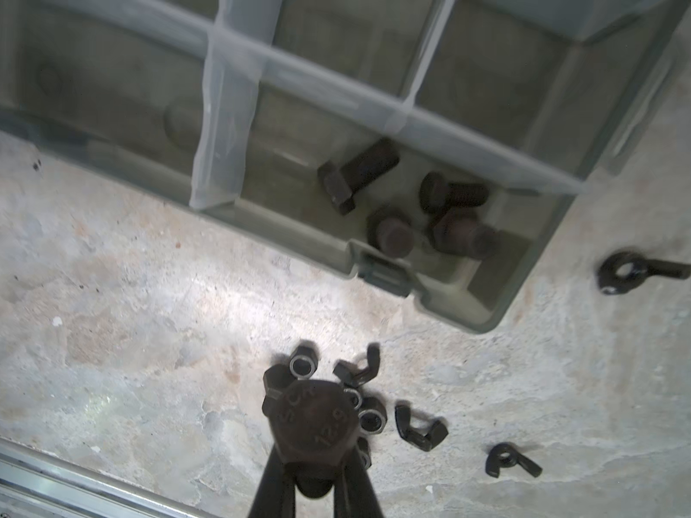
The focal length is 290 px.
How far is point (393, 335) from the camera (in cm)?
19.2
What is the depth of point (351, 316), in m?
0.19
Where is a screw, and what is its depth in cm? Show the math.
Position in the image: (441, 195)
Edge pixels: (419, 189), (480, 205)
Size in the image = sqrt((480 - 419)^2 + (205 - 189)^2) = 63 px
Physical size ≈ 3.4 cm
Distance = focal length * physical size / size in the image = 290 * 3.4 / 63 = 15.7 cm
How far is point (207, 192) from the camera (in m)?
0.14
